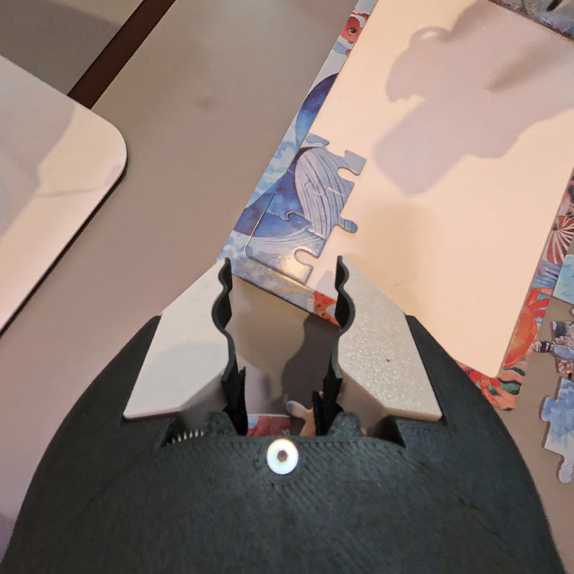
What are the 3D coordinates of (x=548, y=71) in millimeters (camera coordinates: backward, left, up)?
(-194, -204, 168)

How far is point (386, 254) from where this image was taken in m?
0.173

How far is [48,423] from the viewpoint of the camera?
0.150m

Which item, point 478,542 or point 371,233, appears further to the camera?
point 371,233

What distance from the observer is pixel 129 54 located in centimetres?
17.9

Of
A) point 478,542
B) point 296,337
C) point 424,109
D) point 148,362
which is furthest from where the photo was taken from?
point 424,109

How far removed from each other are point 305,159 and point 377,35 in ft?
0.388

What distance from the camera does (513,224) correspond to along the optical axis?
179 millimetres

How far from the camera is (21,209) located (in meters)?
0.160

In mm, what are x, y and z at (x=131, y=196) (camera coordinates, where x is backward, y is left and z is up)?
(-168, 106, 62)

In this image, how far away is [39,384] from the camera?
152 mm

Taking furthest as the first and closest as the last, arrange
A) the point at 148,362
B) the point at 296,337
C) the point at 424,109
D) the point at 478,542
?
the point at 424,109
the point at 296,337
the point at 148,362
the point at 478,542

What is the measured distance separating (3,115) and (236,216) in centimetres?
17.3

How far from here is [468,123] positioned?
186 mm

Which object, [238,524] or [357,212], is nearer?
[238,524]

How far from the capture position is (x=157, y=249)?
0.165 meters

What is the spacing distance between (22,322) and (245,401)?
150 mm

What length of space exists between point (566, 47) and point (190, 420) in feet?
1.177

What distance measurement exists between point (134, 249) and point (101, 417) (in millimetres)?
133

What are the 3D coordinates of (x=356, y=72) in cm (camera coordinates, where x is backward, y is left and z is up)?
(-18.7, -5.3, 16.3)

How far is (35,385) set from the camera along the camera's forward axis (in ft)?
0.500

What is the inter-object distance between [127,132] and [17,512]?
0.247 m

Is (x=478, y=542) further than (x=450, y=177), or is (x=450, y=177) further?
(x=450, y=177)
